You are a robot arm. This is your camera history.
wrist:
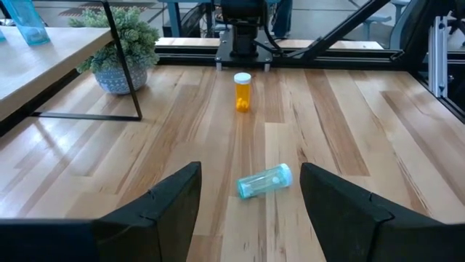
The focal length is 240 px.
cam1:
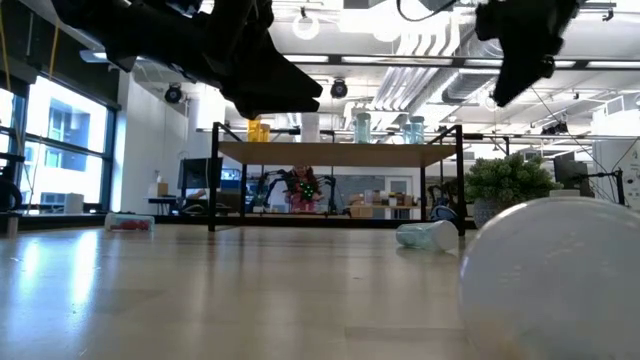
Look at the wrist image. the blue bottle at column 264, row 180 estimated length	0.07 meters
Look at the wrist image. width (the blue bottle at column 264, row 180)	0.02 meters
